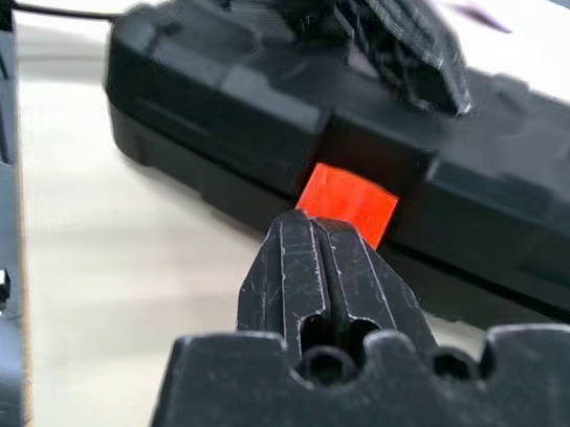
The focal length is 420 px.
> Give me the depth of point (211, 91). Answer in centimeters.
14.7 centimeters
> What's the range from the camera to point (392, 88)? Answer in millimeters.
160 millimeters
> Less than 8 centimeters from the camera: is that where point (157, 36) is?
No
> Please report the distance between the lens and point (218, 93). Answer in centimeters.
14.6 centimeters
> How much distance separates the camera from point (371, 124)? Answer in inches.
5.5 inches
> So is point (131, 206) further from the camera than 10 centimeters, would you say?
Yes
